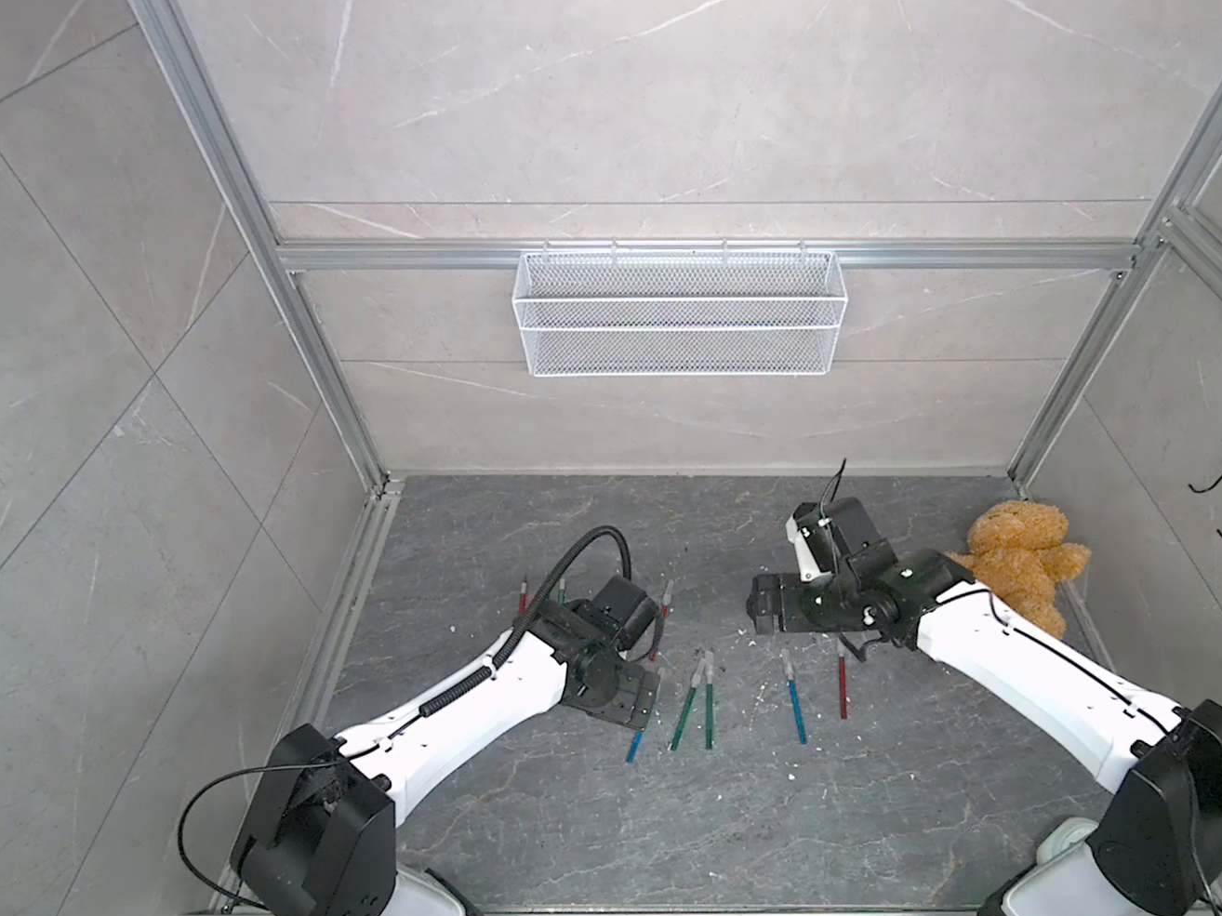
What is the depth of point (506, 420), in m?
1.174
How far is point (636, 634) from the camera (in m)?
0.690
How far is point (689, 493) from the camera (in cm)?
120.3
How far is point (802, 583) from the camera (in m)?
0.754
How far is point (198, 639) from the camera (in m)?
0.817
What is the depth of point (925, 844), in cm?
83.6
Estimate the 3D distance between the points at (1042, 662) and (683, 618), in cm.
59.5
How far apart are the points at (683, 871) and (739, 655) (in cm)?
30.6
